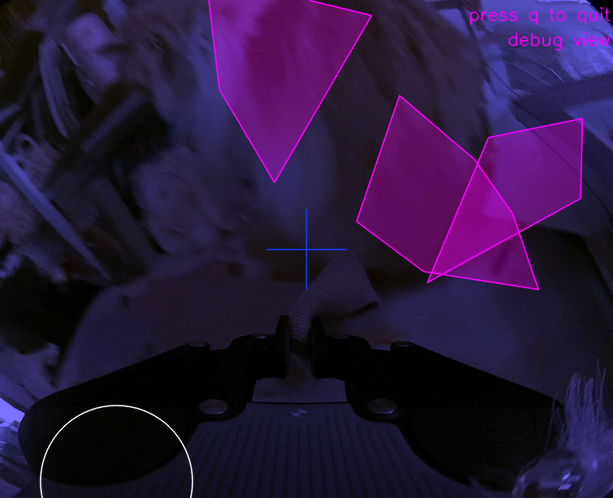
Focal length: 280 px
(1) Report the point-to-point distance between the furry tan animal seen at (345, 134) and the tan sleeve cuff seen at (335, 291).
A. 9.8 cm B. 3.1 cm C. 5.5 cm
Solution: A
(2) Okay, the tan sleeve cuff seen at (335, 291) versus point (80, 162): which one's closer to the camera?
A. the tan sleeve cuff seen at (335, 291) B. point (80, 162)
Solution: A
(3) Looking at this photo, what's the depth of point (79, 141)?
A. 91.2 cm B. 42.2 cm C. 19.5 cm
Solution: B
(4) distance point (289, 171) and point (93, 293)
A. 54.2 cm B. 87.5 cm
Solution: B
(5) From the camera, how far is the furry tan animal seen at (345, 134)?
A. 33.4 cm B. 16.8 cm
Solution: B
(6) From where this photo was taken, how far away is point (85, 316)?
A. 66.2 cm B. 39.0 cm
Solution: A
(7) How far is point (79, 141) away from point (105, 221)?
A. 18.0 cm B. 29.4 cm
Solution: A
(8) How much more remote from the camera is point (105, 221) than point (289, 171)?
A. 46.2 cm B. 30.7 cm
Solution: B
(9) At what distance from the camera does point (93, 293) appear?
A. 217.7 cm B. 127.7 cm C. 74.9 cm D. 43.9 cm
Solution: C
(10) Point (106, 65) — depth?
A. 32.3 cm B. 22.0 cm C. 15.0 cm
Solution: A
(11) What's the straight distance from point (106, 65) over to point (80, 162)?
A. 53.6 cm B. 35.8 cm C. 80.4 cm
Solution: B
